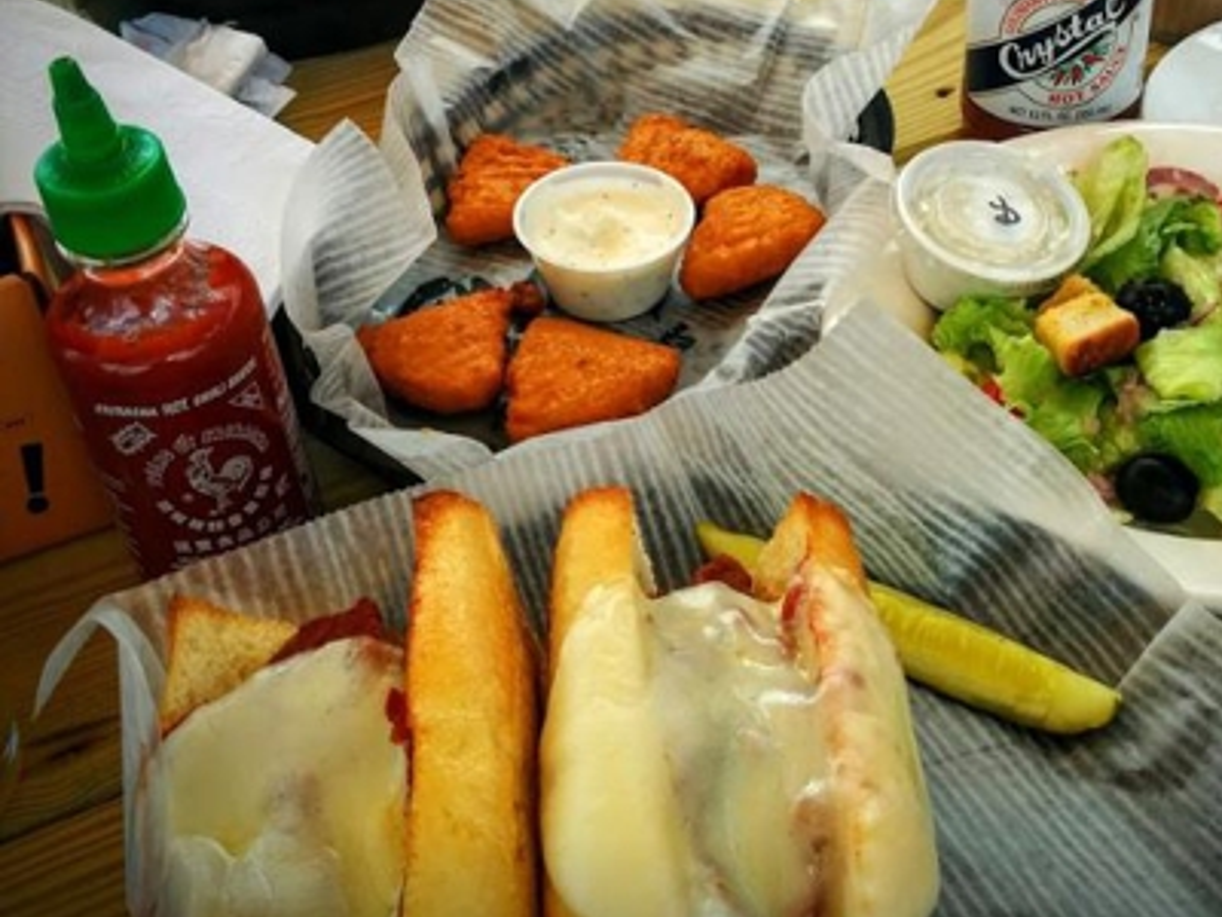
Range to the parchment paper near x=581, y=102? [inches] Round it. 37 in
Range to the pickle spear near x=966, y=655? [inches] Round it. 27 in
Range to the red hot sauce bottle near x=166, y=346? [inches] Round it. 27 in
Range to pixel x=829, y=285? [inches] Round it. 31 in
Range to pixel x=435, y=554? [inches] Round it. 25 in
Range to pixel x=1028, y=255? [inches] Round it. 31 in
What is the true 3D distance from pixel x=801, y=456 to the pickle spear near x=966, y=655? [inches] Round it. 3 in
